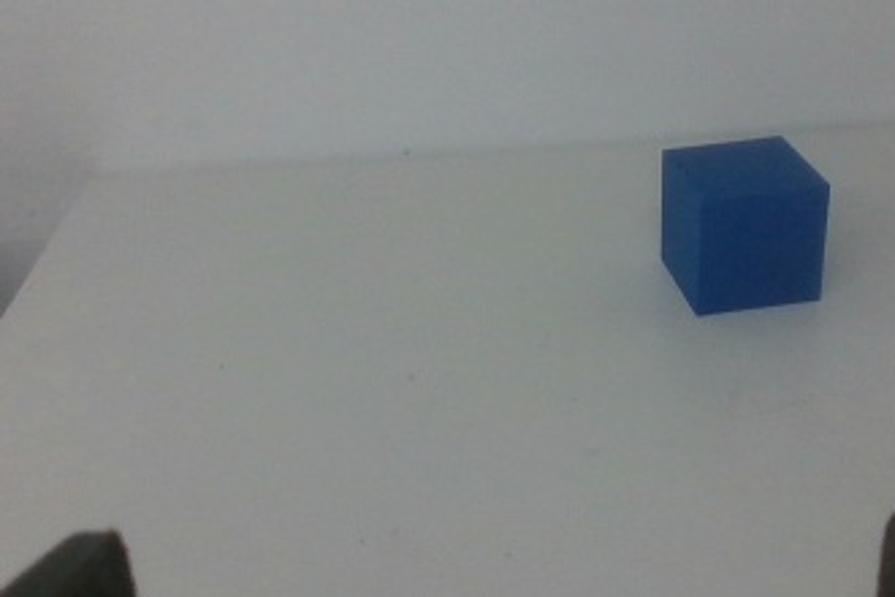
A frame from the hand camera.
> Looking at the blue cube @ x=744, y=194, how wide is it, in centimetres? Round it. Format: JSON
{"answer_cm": 6}
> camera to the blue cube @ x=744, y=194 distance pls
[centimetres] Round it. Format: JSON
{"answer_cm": 46}
